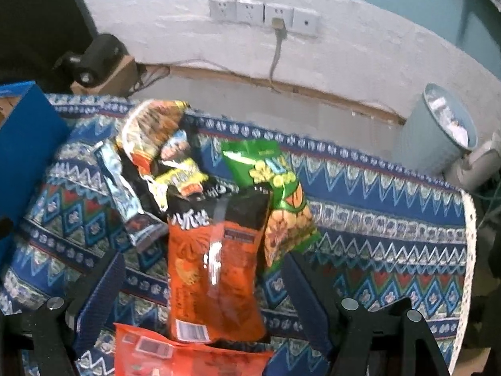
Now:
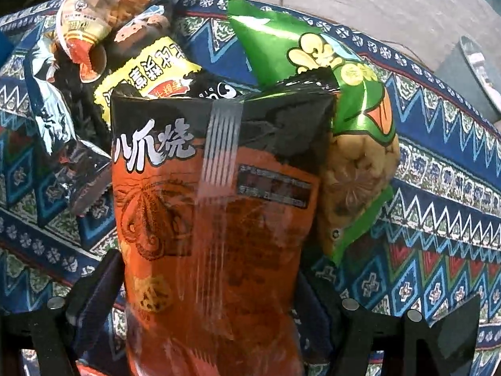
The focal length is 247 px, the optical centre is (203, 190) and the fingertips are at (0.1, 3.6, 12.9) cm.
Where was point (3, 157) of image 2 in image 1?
[81, 215]
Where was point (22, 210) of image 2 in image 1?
[98, 249]
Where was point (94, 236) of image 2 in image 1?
[148, 264]
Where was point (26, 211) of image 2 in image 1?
[101, 249]
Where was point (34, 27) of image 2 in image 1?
[88, 120]
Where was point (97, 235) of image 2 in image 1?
[150, 263]
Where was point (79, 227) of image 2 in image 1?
[139, 259]
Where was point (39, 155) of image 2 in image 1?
[109, 216]
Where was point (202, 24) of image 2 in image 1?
[207, 139]
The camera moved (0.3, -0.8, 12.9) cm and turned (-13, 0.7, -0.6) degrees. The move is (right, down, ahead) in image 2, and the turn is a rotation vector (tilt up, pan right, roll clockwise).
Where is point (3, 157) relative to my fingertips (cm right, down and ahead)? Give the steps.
Same point in image 1: (81, 215)
Lens distortion: too large to triangulate
Depth ≈ 14.4 cm
Right of the camera ≈ -15.6 cm
Down from the camera ≈ -2.6 cm
Offset = (right, down, depth) − fingertips = (-15.6, -2.6, 14.4) − (0.1, 3.6, 12.9) = (-15.7, -6.2, 1.5) cm
Would closing now pinch that exact spot? no
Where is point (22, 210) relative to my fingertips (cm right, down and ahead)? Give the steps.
Same point in image 1: (98, 249)
Lens distortion: too large to triangulate
Depth ≈ 14.1 cm
Right of the camera ≈ -12.9 cm
Down from the camera ≈ 1.4 cm
Offset = (right, down, depth) − fingertips = (-12.9, 1.4, 14.1) − (0.1, 3.6, 12.9) = (-13.0, -2.2, 1.2) cm
Would closing now pinch that exact spot? no
